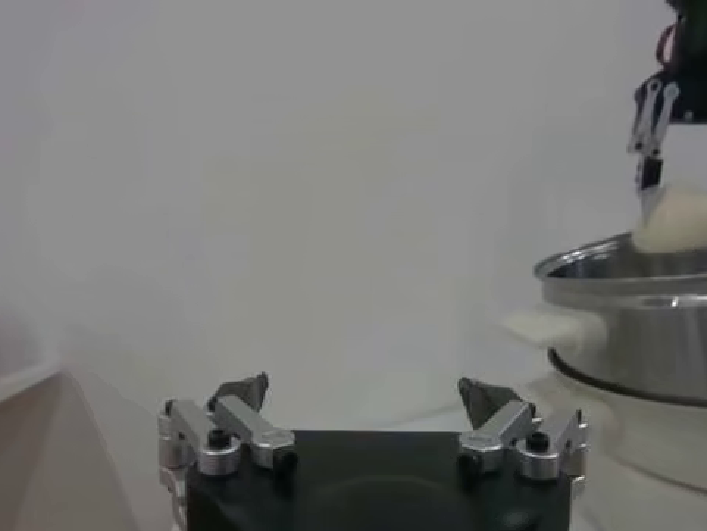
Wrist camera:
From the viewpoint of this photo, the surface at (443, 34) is 27 in away.
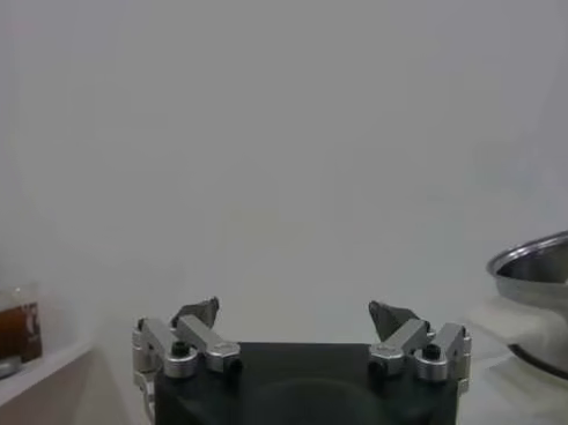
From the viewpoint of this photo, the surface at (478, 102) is 27 in away.
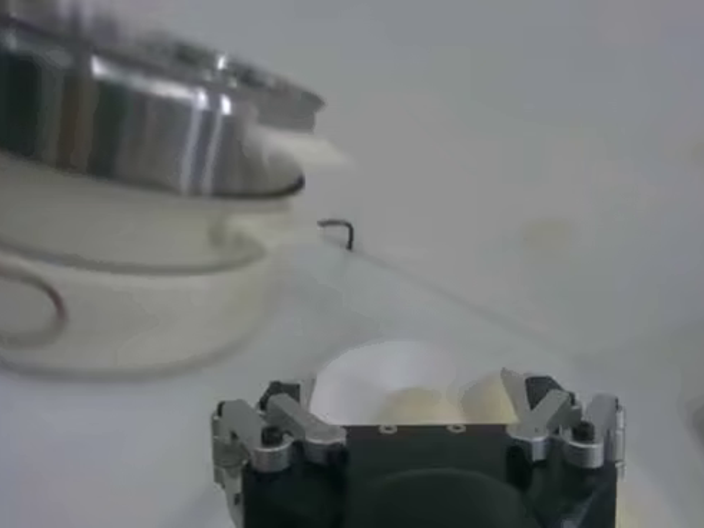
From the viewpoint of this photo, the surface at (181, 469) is 11 in away.
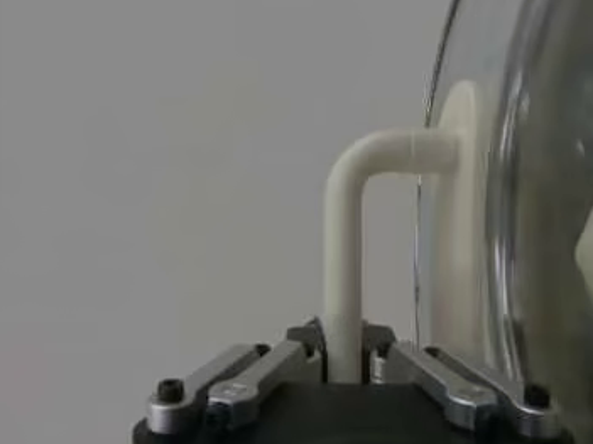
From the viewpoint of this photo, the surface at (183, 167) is 22 in away.
